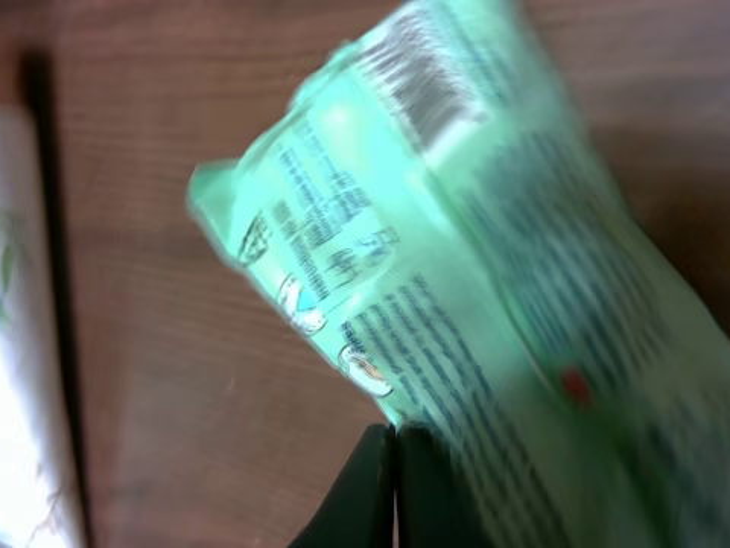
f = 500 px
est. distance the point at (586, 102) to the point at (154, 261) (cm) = 13.4
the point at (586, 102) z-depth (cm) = 9.2
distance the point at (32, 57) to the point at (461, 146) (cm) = 17.3
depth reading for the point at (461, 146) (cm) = 9.1
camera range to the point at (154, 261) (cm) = 16.2
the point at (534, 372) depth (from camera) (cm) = 9.0
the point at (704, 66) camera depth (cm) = 8.1
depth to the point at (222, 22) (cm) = 13.6
